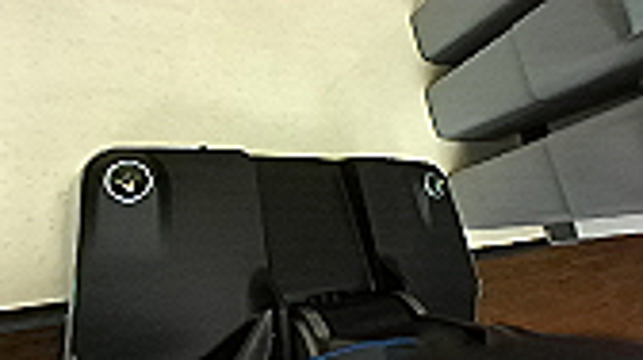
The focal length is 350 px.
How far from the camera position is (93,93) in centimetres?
73.2

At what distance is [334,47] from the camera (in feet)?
3.50

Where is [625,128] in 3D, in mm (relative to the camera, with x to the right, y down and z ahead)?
(635, -108, 726)

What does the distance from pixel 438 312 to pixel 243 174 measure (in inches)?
15.75

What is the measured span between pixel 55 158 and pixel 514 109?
41.47 inches

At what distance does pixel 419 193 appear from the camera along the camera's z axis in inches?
26.40

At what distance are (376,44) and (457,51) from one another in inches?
10.09

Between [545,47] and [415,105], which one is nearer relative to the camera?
[545,47]

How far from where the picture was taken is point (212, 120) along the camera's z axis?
2.743 feet

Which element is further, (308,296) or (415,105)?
(415,105)

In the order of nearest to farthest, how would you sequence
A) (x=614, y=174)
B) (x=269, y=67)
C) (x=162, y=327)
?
(x=162, y=327) < (x=614, y=174) < (x=269, y=67)

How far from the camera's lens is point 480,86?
3.171 ft

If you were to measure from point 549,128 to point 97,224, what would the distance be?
109.4cm

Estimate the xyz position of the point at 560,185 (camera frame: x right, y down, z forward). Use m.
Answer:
(0.550, 0.013, 0.800)

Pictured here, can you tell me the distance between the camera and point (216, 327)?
17.13 inches

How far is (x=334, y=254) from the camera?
569mm

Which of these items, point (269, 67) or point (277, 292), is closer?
point (277, 292)

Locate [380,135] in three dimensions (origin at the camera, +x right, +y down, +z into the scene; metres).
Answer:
(0.179, -0.134, 1.055)

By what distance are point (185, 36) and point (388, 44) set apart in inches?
25.49

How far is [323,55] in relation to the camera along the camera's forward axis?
1043 millimetres

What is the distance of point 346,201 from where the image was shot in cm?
63.0

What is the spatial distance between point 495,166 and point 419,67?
493 mm

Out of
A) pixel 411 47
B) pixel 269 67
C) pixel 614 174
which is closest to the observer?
pixel 614 174
